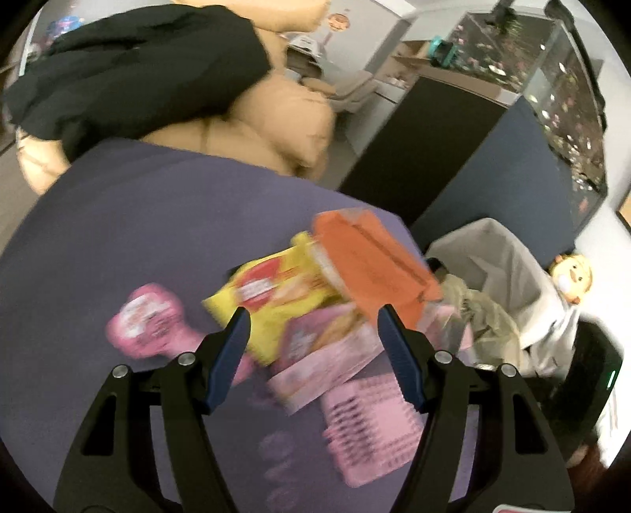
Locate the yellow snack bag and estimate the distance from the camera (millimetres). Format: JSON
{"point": [276, 296], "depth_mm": 191}
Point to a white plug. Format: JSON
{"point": null}
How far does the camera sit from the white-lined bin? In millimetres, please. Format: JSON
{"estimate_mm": 450}
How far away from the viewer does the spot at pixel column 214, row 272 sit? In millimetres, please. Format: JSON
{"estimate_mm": 194}
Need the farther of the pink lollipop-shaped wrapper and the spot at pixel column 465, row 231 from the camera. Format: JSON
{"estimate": "spot at pixel column 465, row 231"}
